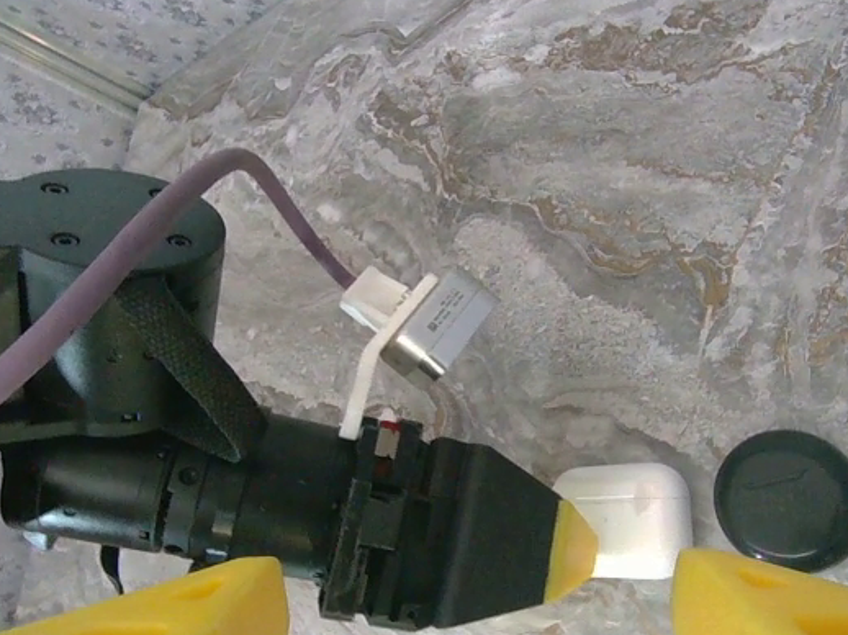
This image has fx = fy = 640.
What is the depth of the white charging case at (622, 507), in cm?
25.1
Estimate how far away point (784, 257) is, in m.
0.26
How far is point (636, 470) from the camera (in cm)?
26.1
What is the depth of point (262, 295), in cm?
49.9
